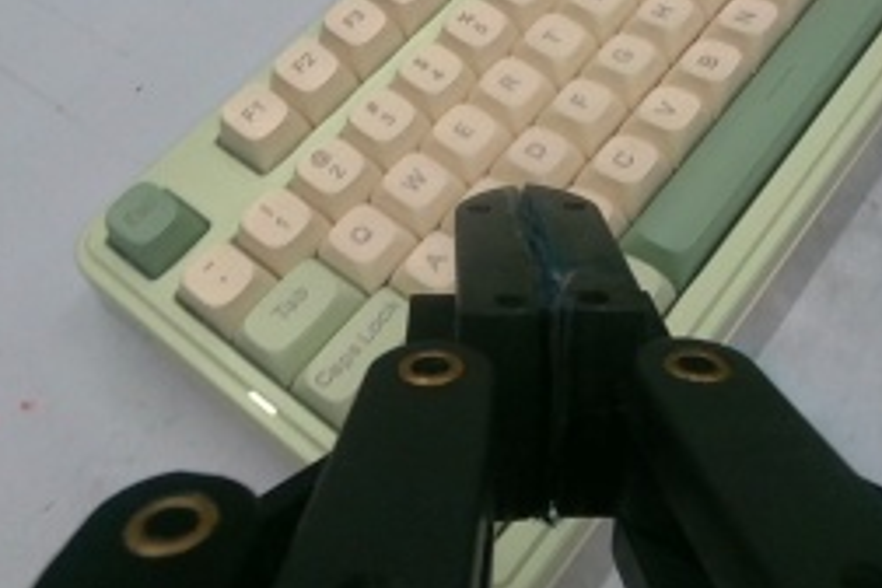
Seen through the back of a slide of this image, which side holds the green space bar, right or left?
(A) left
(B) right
(A) left
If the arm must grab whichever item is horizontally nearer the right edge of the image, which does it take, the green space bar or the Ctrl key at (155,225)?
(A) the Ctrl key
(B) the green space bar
(B) the green space bar
